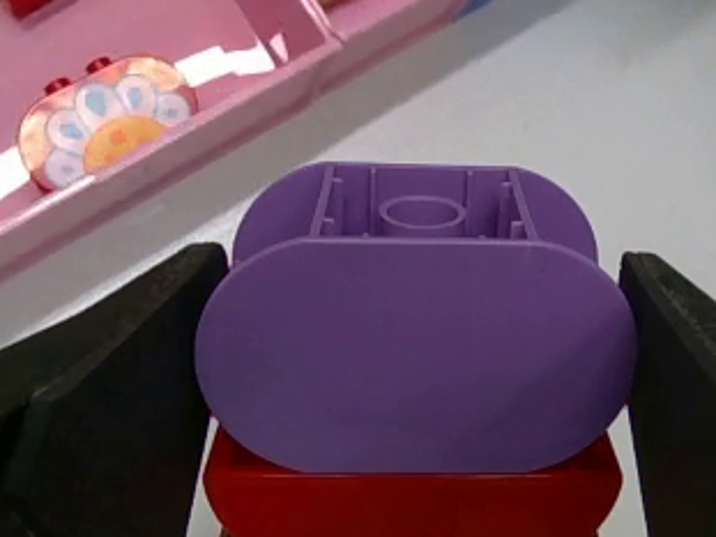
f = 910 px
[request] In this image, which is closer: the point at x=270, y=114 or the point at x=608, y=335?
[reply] the point at x=608, y=335
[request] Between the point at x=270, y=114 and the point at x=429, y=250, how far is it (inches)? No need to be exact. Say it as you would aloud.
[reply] nine inches
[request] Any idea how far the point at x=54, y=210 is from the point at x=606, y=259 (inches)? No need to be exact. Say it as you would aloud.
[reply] nine inches
